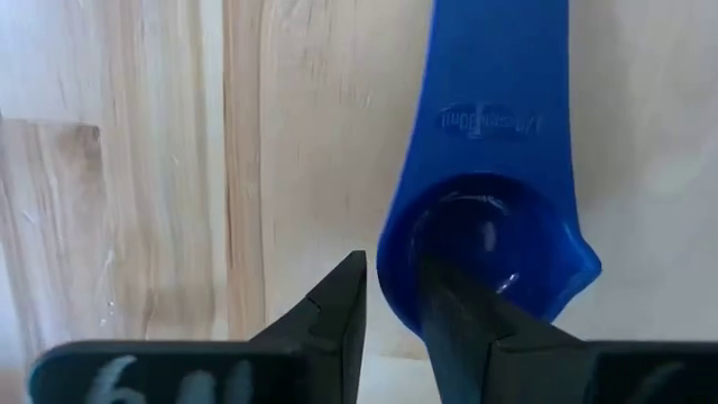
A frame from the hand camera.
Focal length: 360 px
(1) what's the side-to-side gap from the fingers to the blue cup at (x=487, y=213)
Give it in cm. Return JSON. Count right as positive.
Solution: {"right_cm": 2.7}
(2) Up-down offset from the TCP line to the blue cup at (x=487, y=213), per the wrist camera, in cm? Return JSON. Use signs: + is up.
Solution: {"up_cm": 1.6}
